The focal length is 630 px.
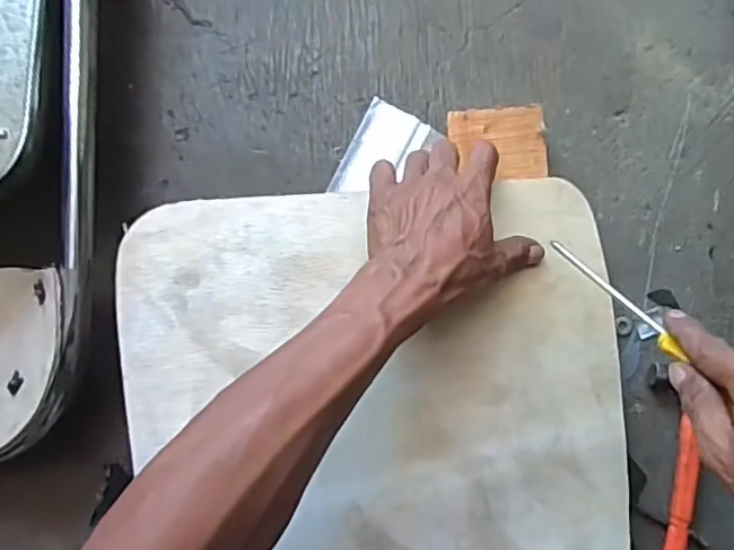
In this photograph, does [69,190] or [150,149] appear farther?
[150,149]

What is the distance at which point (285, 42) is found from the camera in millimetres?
556

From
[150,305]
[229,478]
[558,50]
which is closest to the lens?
[229,478]

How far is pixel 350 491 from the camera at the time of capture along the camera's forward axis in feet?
1.589

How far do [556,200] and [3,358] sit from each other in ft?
1.496

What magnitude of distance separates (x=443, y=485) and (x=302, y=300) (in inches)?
7.32

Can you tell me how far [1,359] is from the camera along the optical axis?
20.83 inches

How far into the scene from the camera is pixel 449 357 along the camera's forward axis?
49.5 centimetres

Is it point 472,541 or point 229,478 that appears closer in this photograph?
point 229,478

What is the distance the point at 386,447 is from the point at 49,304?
275 mm

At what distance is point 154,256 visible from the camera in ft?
1.551

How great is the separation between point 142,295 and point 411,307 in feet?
0.664

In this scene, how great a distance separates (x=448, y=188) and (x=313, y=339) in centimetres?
14.8

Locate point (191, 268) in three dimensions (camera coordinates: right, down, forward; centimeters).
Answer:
(-12.7, -0.4, 47.9)

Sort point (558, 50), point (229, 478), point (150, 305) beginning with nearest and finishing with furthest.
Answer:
point (229, 478) < point (150, 305) < point (558, 50)

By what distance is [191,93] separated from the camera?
0.562 meters

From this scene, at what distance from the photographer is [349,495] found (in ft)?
1.588

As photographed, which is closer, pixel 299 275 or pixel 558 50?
pixel 299 275

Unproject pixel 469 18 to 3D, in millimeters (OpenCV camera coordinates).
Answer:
(89, -218, 544)

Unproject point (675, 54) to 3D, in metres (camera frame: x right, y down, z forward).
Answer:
(0.268, -0.191, 0.530)

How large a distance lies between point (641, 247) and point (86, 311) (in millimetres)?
457

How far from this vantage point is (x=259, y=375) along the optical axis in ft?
1.185

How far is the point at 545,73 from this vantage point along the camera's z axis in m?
0.536
